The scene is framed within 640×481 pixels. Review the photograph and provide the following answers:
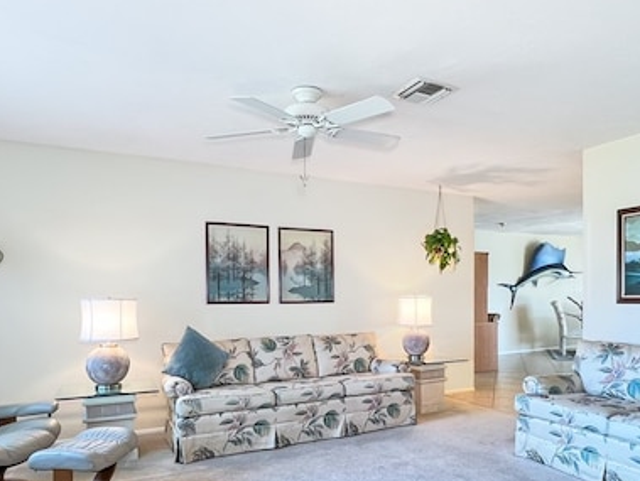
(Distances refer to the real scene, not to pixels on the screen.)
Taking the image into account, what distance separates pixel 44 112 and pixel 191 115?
3.24ft

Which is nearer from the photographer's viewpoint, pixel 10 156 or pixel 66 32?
pixel 66 32

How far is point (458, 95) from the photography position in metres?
3.18

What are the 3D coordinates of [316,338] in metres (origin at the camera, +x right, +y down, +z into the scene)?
(-0.02, 1.02, 5.01)

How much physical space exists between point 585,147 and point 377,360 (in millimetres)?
2783

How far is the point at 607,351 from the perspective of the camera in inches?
144

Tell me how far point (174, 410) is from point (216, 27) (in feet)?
9.08

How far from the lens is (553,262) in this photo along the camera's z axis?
975 centimetres

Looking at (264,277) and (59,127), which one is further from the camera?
(264,277)

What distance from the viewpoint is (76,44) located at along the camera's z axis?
8.91 ft

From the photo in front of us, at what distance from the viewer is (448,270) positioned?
6.16 meters

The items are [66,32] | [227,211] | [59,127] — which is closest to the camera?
[66,32]

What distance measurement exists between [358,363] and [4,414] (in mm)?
2971

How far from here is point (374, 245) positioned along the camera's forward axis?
5755 millimetres

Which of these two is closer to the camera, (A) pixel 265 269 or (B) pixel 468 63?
(B) pixel 468 63

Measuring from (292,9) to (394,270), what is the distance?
3923 mm

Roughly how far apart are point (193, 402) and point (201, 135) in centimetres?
210

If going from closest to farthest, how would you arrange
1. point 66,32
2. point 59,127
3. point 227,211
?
point 66,32 < point 59,127 < point 227,211

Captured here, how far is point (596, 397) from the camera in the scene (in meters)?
3.53

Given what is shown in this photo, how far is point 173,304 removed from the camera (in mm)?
4779

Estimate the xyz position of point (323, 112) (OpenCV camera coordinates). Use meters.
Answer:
(0.03, -0.76, 3.12)

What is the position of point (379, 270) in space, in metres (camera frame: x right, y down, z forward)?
(0.71, 0.38, 5.76)

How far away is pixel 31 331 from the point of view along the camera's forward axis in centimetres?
430
